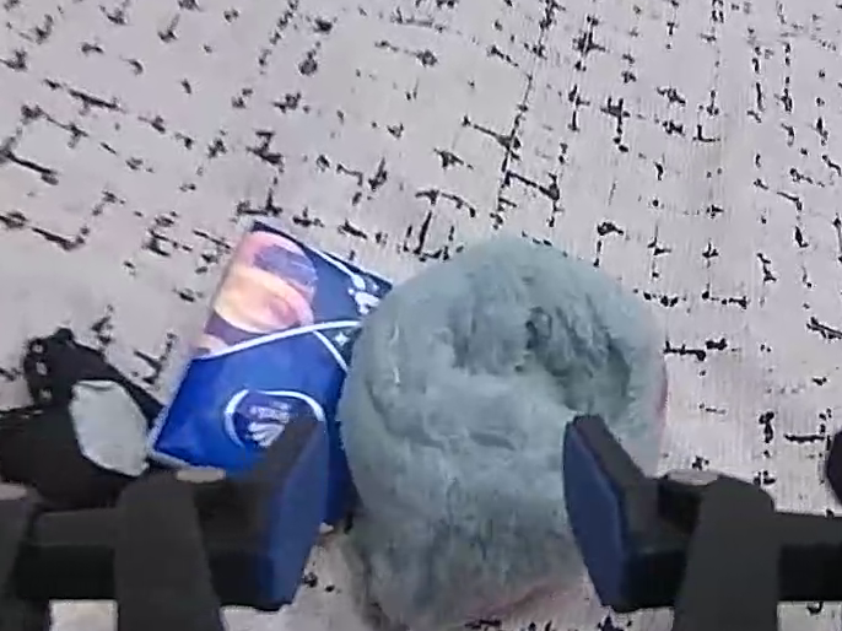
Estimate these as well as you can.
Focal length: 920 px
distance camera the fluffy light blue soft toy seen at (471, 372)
8.3 in
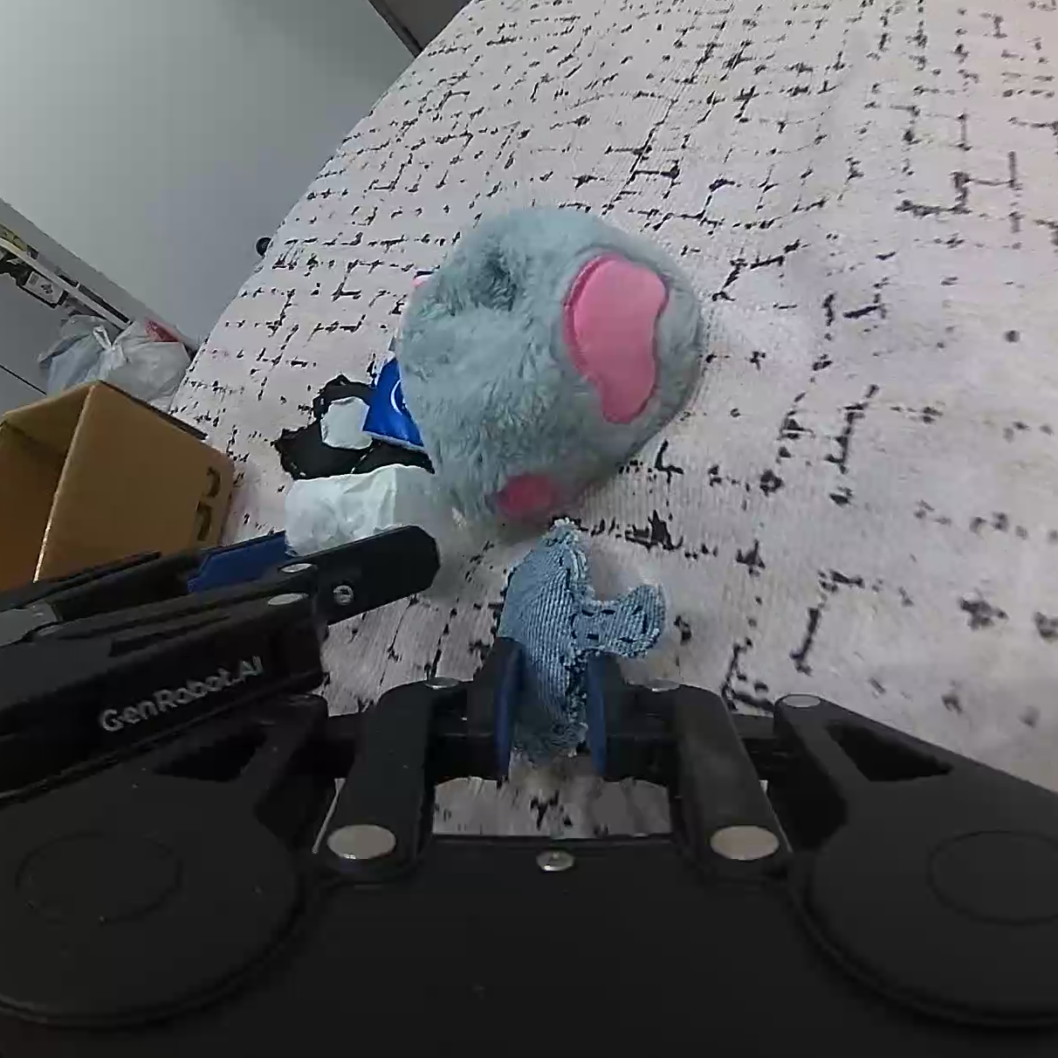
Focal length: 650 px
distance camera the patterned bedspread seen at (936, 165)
7.0 in
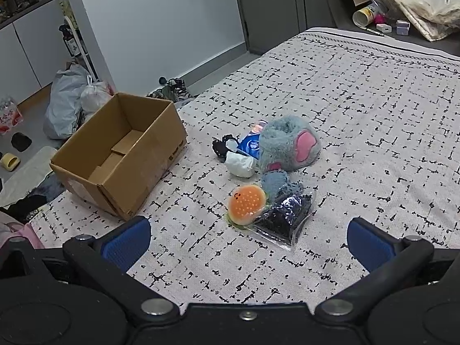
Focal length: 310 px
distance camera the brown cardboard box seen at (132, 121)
23.7 in
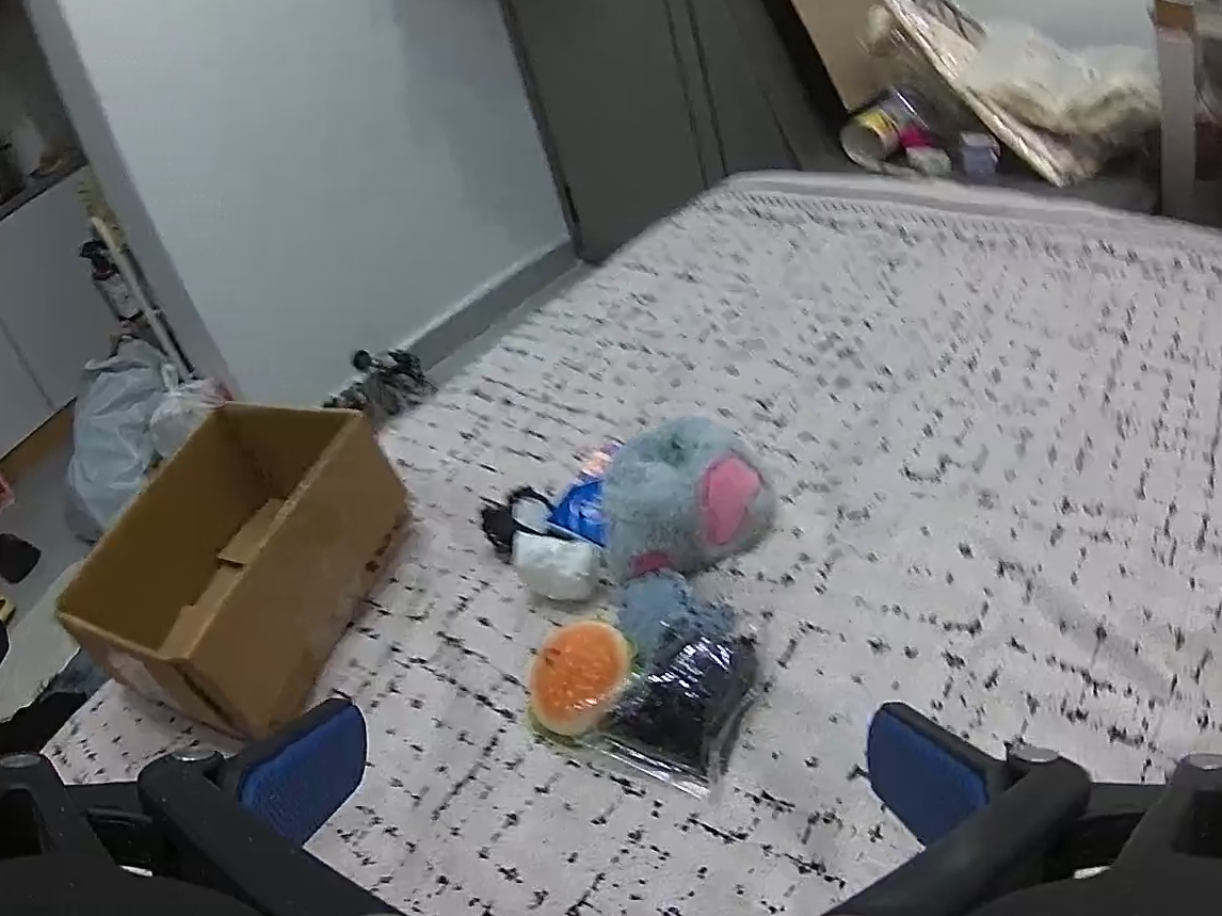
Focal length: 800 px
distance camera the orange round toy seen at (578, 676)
15.0 in
